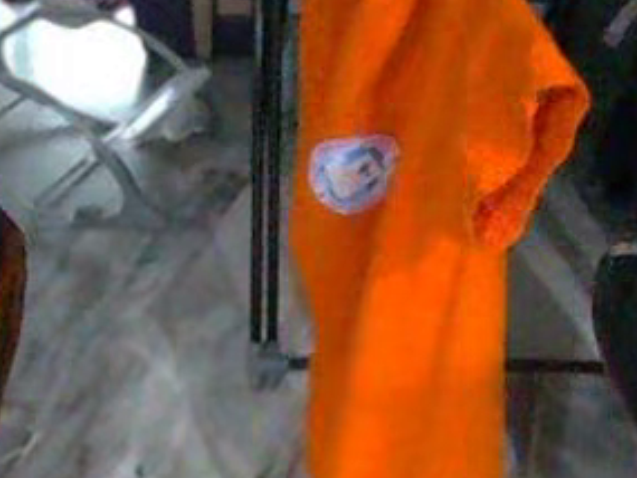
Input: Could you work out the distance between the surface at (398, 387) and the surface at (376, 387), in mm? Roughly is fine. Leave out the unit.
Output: 17
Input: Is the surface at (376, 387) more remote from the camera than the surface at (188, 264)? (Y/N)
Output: N
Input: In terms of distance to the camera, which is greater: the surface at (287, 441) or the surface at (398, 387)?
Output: surface at (287, 441)
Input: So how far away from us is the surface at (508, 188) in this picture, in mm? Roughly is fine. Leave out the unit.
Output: 536
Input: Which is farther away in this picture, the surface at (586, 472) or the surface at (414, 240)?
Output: surface at (586, 472)
